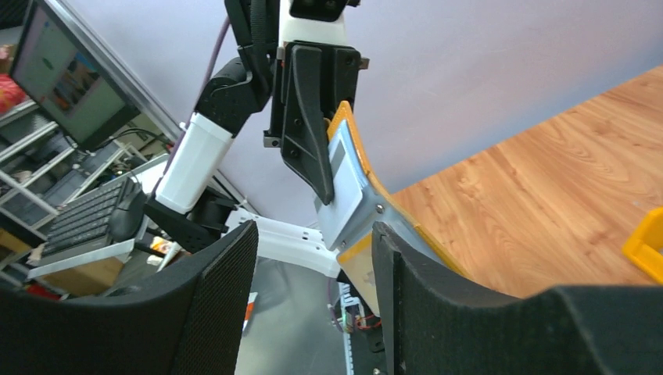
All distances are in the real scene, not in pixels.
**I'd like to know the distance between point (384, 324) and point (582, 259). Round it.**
51 cm.

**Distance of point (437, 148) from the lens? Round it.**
80 cm.

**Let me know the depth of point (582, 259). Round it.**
48 cm.

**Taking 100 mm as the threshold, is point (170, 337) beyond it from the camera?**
No.

